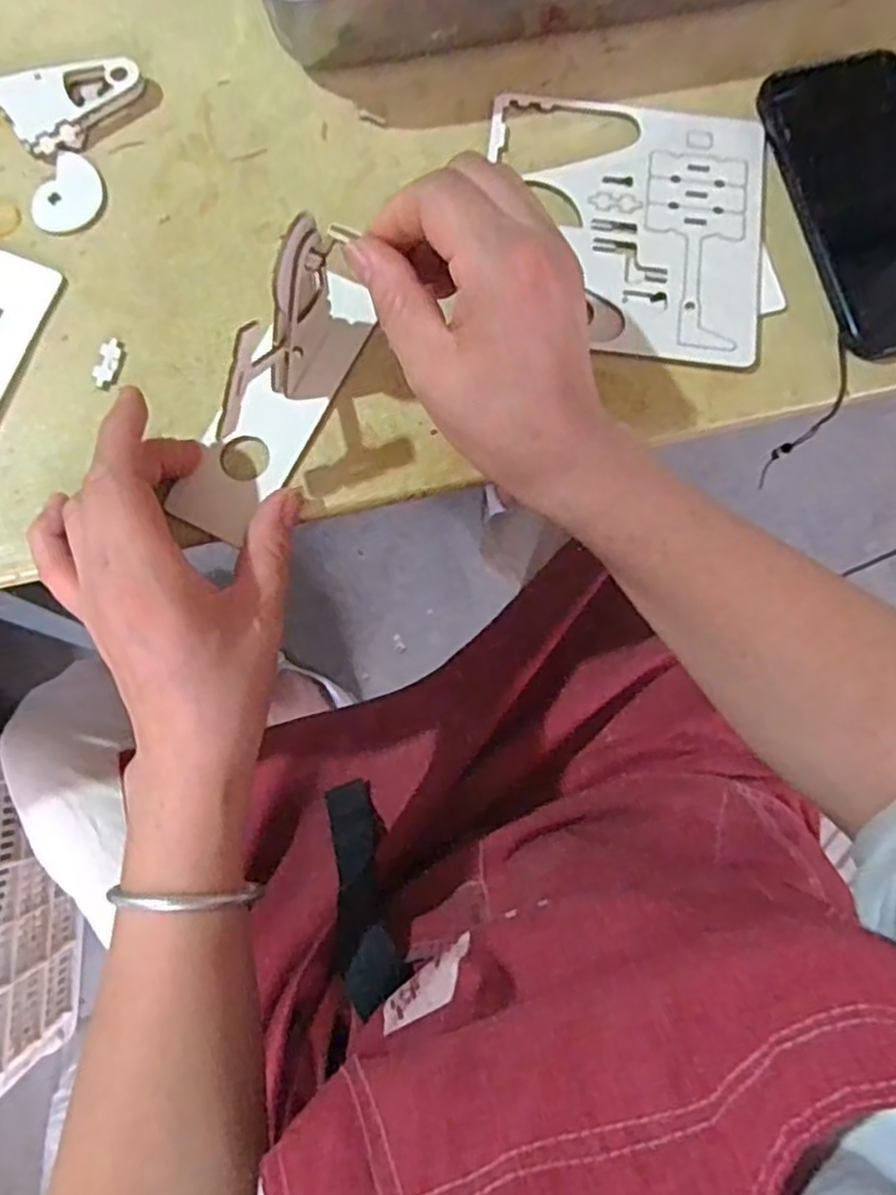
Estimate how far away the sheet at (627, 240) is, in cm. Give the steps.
Opposite edges: (486, 157), (765, 157)
Actual size ≈ 14.2 cm
Size in the image = 765 − 486 = 279 px
Focal length ≈ 750 px
Depth = focal length × actual size ÷ size in the image = 750 × 14.2 ÷ 279 = 38.2 cm
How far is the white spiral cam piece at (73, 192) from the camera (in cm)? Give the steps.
Opposite edges: (66, 150), (66, 235)
Actual size ≈ 4.3 cm
Size in the image = 235 − 150 = 85 px
Depth = focal length × actual size ÷ size in the image = 750 × 4.3 ÷ 85 = 37.9 cm
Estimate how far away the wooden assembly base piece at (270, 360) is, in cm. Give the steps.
Opposite edges: (349, 236), (206, 533)
Actual size ≈ 14.5 cm
Size in the image = √((349 − 206)² + (533 − 236)²) = 330 px
Depth = focal length × actual size ÷ size in the image = 750 × 14.5 ÷ 330 = 33.0 cm
